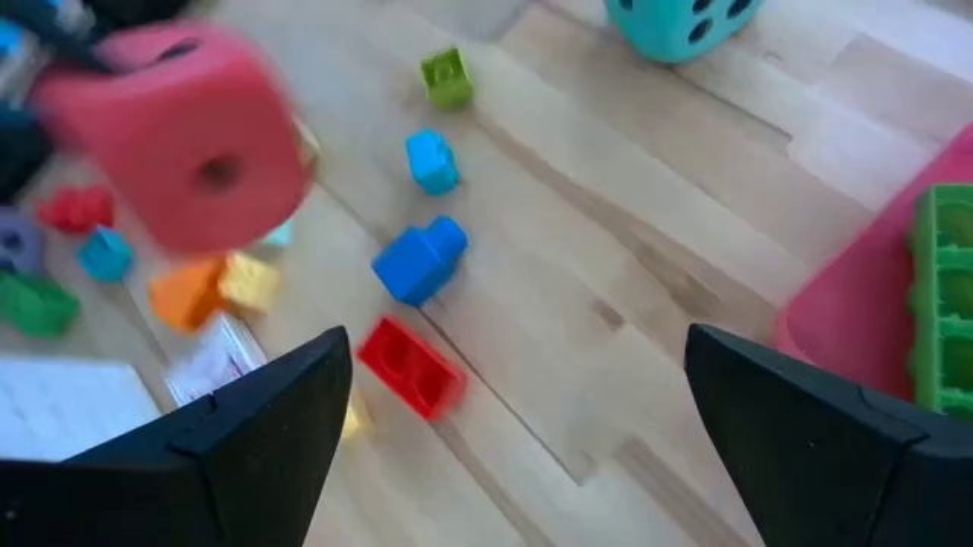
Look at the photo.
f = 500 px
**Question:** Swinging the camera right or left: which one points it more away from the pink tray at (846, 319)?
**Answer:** left

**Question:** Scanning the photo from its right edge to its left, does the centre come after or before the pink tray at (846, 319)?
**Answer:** after

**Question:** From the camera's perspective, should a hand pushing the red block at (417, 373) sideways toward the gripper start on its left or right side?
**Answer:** left

